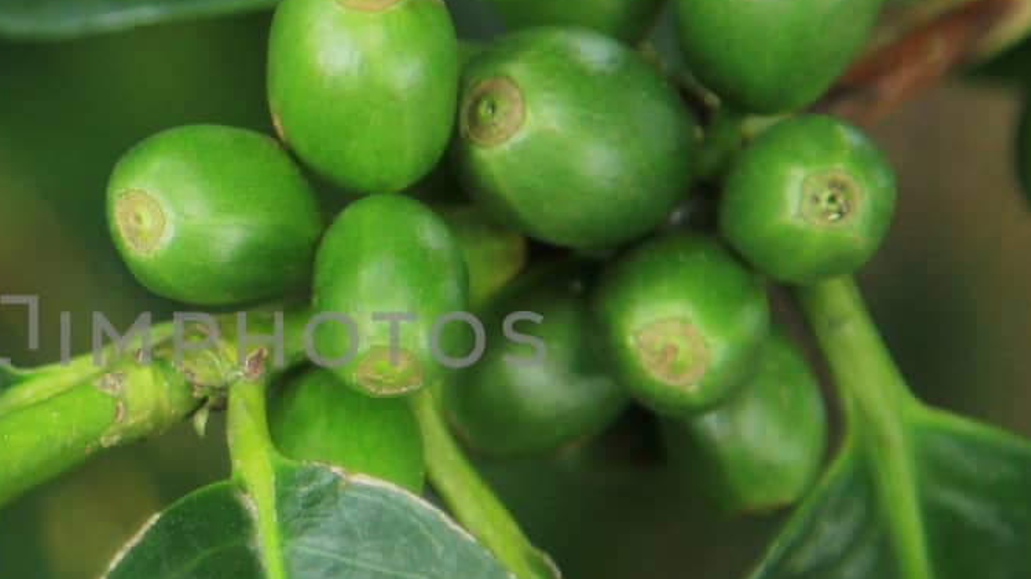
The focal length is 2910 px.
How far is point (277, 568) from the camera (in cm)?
16.6
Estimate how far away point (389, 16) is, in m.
0.167
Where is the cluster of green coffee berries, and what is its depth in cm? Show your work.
Location: (554, 171)
Endpoints: (154, 290), (881, 0)
Span in pixels = √((881 − 154)² + (290 − 0)²) = 783 px
True span ≈ 4.8 cm
Depth = focal length × true span / span in pixels = 2910 × 4.8 / 783 = 17.8 cm
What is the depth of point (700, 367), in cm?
17.5
